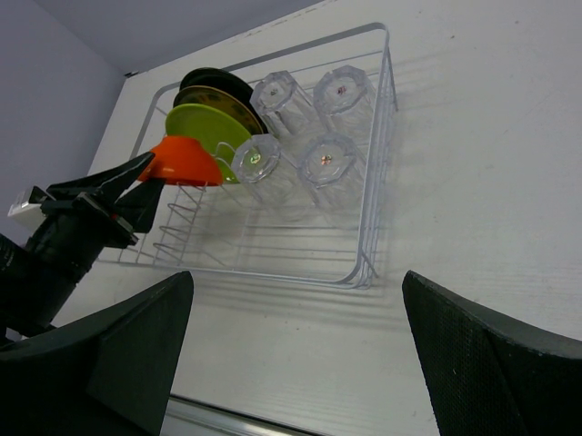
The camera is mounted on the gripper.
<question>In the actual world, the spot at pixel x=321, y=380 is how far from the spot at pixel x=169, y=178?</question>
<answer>Straight line: 0.286 metres.</answer>
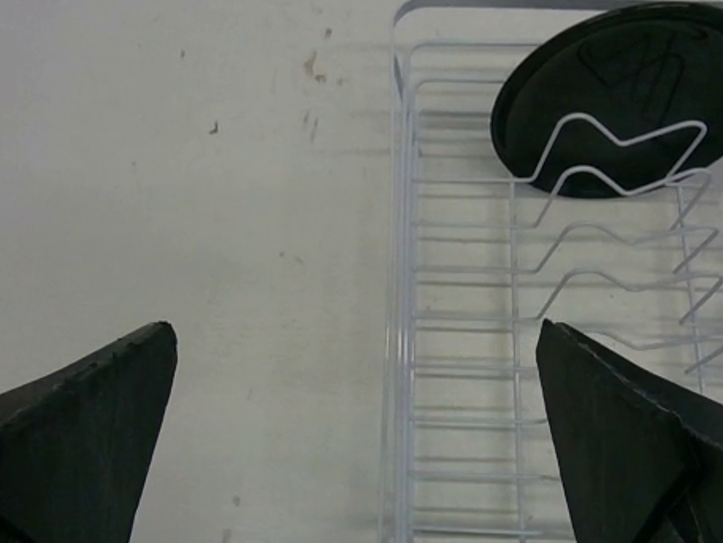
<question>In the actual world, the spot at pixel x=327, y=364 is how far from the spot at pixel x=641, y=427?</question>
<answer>Straight line: 0.303 metres.</answer>
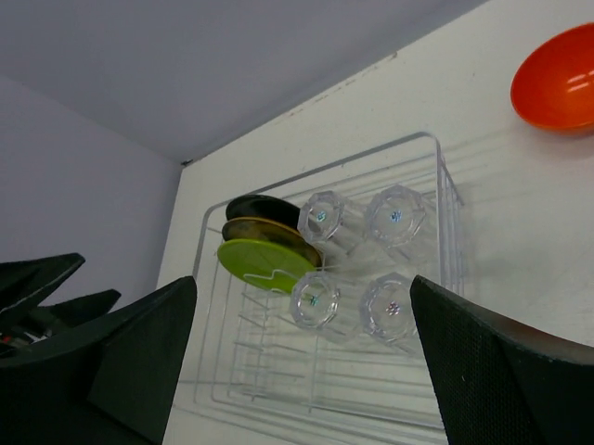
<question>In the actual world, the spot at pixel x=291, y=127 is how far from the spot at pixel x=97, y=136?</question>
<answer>Straight line: 0.510 metres.</answer>
